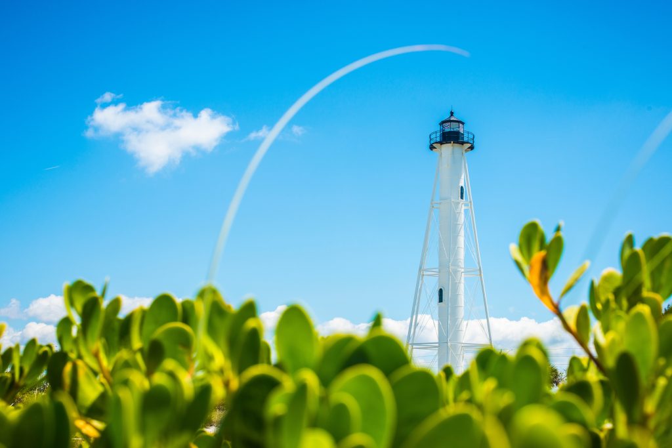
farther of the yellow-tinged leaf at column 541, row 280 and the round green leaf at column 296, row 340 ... the yellow-tinged leaf
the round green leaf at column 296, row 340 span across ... 35 millimetres
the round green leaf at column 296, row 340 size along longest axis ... 55 millimetres
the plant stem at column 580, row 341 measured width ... 5 millimetres
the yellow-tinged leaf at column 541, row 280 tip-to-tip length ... 65 millimetres
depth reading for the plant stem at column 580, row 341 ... 964 millimetres
